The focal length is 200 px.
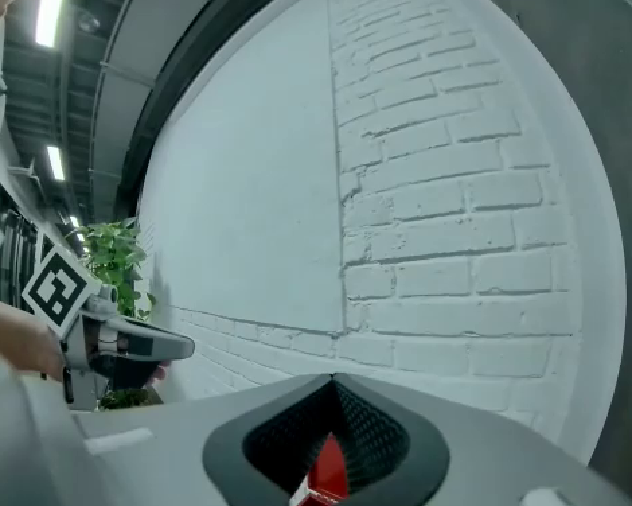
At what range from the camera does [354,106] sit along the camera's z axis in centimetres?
40.9

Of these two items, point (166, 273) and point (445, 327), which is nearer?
point (445, 327)

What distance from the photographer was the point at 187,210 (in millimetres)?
941

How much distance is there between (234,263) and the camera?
606 mm

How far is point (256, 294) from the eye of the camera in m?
0.527

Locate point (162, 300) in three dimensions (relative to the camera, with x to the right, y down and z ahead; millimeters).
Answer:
(-1019, 289, 1156)

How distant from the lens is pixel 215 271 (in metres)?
0.682

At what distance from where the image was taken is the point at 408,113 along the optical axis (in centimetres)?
33.4

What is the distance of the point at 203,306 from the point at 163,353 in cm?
62.9

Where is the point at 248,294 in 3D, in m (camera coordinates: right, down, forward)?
(-0.191, 0.112, 0.549)

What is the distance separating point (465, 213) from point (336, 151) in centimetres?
28.5

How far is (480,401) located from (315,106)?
0.708 meters

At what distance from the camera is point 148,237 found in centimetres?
160.9

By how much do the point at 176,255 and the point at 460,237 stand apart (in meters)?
1.196

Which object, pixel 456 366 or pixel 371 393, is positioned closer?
pixel 371 393

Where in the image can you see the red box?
(324, 477)

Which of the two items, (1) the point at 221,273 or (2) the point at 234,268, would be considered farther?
(1) the point at 221,273

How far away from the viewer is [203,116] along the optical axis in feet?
3.452
